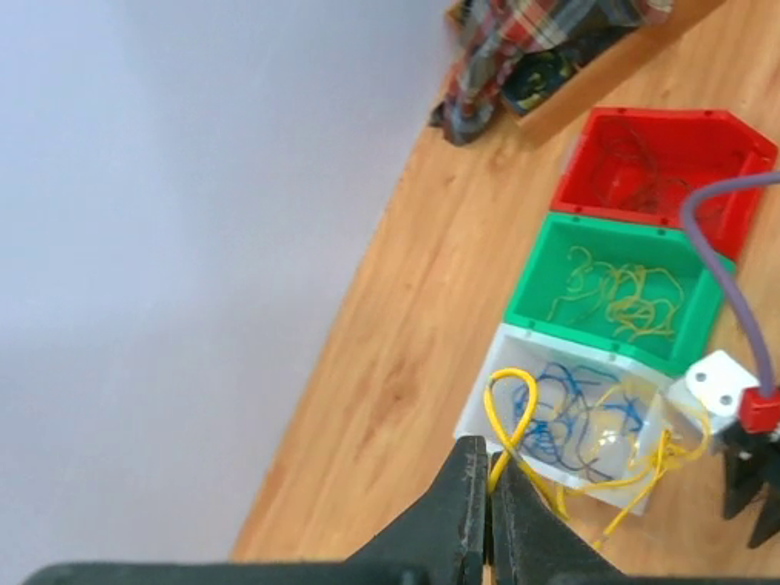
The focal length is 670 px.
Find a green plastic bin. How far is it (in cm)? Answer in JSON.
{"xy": [559, 308], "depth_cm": 69.5}
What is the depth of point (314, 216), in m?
0.812
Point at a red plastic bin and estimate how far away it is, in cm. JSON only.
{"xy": [650, 154], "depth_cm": 68.6}
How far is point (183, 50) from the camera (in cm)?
64.2
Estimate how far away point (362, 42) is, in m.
0.798
